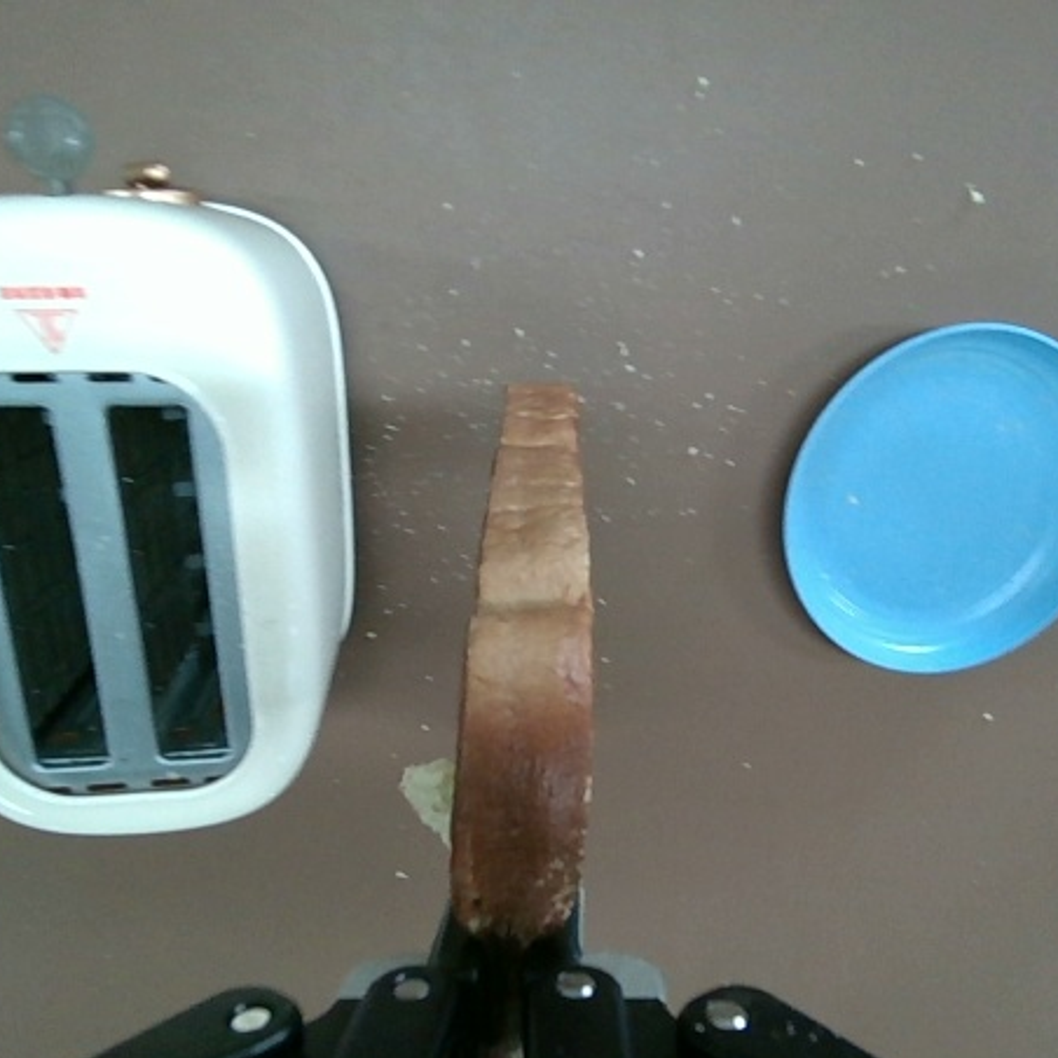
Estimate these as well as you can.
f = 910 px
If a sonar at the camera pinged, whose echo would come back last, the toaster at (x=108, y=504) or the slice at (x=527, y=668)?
the toaster
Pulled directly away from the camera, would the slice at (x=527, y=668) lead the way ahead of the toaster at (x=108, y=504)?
no
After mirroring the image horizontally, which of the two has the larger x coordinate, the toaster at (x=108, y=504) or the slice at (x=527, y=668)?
the toaster
